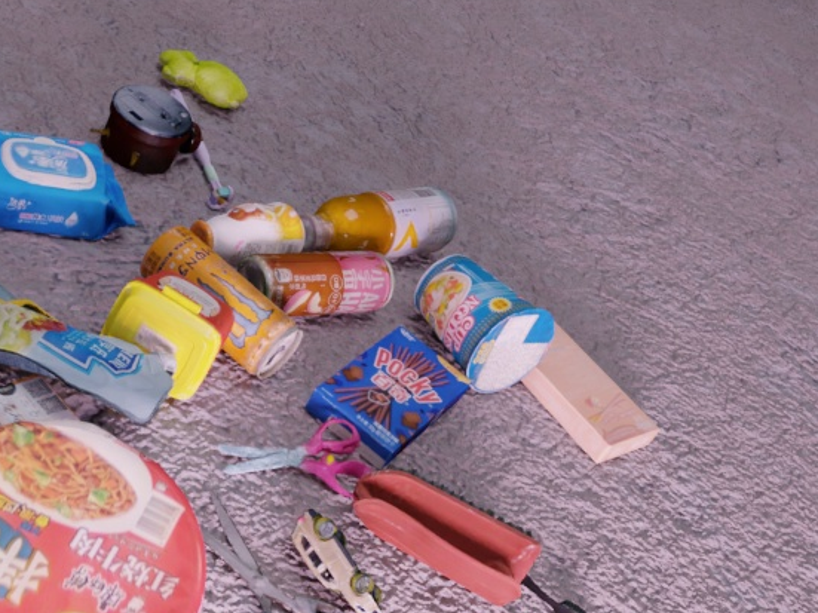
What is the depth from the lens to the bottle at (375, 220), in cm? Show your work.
Edge pixels: (312, 235), (457, 222)
True span across the line of sight ≈ 14.3 cm
Span in pixels = √((457 − 312)² + (235 − 222)²) = 146 px
Focal length ≈ 1360 px
Depth = focal length × true span / span in pixels = 1360 × 14.3 / 146 = 133.2 cm
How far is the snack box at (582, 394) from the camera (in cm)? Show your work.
Edge pixels: (549, 344), (648, 444)
True span across the line of sight ≈ 13.5 cm
Span in pixels = √((648 − 549)² + (444 − 344)²) = 141 px
Depth = focal length × true span / span in pixels = 1360 × 13.5 / 141 = 130.2 cm
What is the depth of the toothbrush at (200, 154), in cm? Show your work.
Edge pixels: (180, 89), (220, 209)
True span across the line of sight ≈ 12.8 cm
Span in pixels = √((220 − 180)² + (209 − 89)²) = 126 px
Depth = focal length × true span / span in pixels = 1360 × 12.8 / 126 = 138.2 cm
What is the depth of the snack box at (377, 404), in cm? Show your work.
Edge pixels: (315, 418), (411, 332)
True span across the line of sight ≈ 11.2 cm
Span in pixels = √((411 − 315)² + (418 − 332)²) = 129 px
Depth = focal length × true span / span in pixels = 1360 × 11.2 / 129 = 118.1 cm
